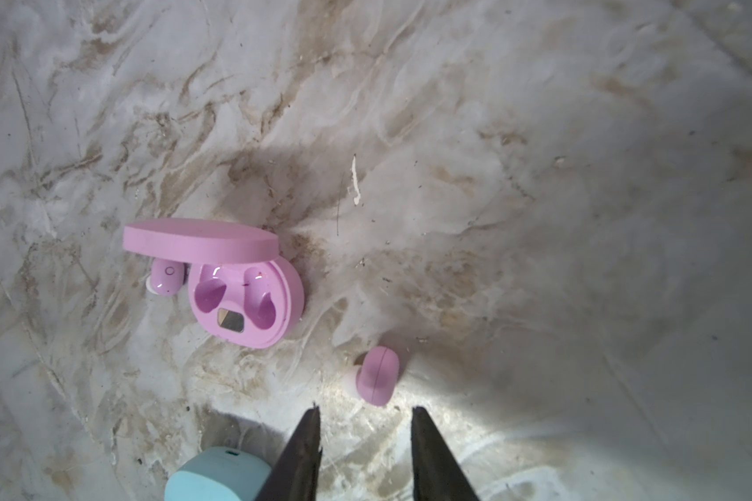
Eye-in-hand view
With the camera held level facing south, which way from centre lies the pink charging case at column 244, row 284, west or east?
Answer: East
Camera's-eye view: which sideways move, left or right, would risk hitting the pink earbud at column 164, row 281?
Answer: Left
